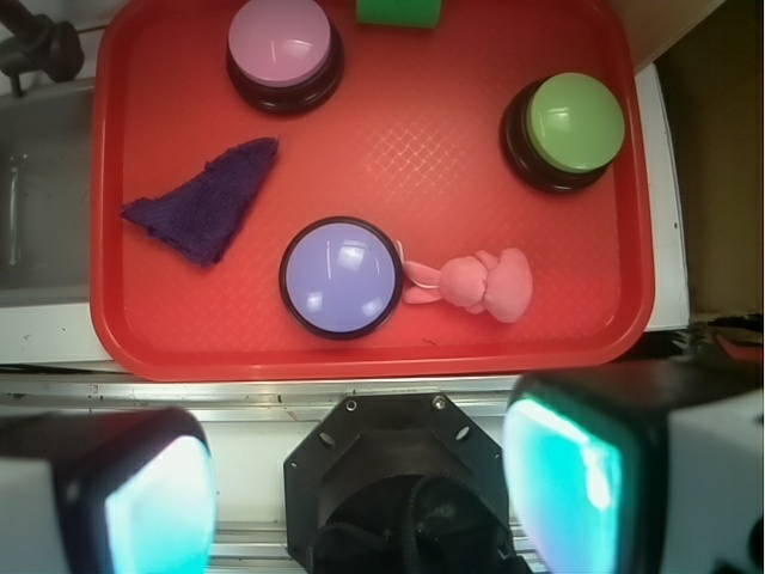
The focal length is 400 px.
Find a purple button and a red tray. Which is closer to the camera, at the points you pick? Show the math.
Purple button: pixel (340, 276), depth ≈ 25.9 cm
Red tray: pixel (407, 156), depth ≈ 29.5 cm
Compare the depths: 25.9 < 29.5
Closer: purple button
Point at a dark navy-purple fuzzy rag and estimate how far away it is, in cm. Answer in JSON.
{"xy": [206, 203], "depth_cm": 27.8}
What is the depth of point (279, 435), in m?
0.281
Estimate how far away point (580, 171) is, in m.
0.274
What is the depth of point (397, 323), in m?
0.289
